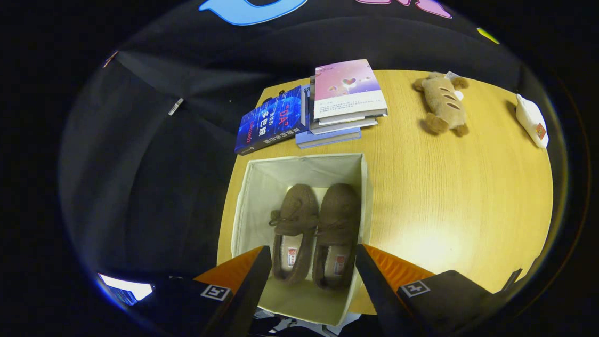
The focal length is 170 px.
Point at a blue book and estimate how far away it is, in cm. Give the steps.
Pixel: (308, 141)
Edge pixels: (295, 141), (360, 129)
Span in pixels = √((360 − 295)² + (141 − 129)²) = 66 px
Real span ≈ 16.6 cm
Distance = focal length × real span ÷ span in pixels = 170 × 16.6 ÷ 66 = 42.8 cm
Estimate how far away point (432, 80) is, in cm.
31.6
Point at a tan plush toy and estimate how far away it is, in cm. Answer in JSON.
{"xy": [445, 118], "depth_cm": 28.7}
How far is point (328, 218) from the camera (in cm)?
31.1
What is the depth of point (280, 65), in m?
0.564
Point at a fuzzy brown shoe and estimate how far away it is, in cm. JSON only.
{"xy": [294, 221], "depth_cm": 34.1}
